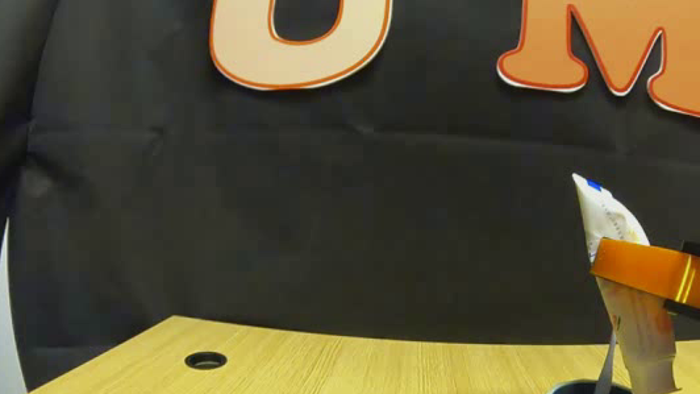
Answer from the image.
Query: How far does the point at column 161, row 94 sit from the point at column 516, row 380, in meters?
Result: About 0.715 m.
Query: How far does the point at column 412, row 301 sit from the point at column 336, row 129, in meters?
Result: About 0.302 m.
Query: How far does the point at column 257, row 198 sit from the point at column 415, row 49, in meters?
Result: About 0.332 m.
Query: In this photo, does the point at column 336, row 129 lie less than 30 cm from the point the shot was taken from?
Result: No
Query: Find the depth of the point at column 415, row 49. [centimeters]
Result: Looks like 55.3 cm.
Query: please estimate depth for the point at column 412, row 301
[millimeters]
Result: 596 mm from the camera.
